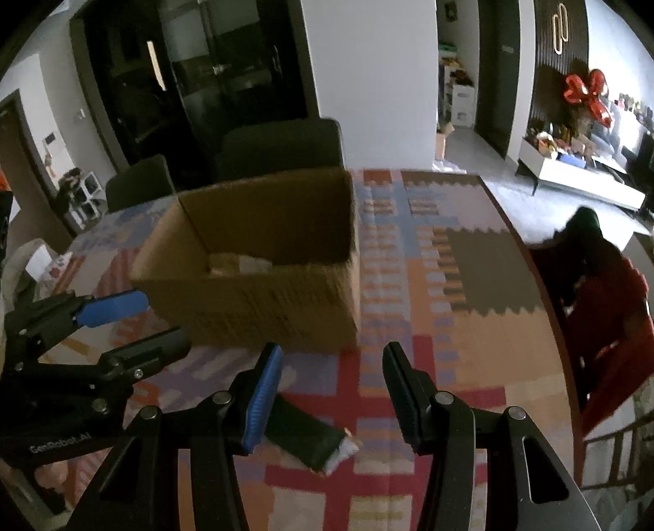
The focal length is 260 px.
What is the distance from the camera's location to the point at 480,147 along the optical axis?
2276 millimetres

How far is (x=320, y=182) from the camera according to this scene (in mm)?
281

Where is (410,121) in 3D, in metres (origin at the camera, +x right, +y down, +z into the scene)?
(0.416, -0.738, 1.121)

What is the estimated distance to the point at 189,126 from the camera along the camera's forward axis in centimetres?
129.6

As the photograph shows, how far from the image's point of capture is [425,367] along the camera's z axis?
0.851 ft

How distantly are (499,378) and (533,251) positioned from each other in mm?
313

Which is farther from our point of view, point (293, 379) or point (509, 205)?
point (509, 205)

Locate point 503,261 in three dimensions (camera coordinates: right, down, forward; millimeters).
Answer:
(277, -10, 341)

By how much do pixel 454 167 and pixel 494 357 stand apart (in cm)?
155.3

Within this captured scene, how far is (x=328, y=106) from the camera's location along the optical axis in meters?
1.110

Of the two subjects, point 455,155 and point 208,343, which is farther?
point 455,155

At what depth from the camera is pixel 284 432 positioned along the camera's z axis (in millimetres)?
220

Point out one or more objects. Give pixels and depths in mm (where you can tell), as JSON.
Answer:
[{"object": "dark green snack packet", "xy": [303, 437], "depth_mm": 215}, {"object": "red chair", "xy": [610, 308]}, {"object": "table", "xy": [475, 283], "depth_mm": 324}]

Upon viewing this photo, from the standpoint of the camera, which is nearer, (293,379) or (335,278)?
(335,278)

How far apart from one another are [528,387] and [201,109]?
1.779m

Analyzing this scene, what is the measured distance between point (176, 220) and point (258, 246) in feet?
0.404

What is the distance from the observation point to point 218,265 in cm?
36.1

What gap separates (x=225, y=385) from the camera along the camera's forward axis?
275 millimetres
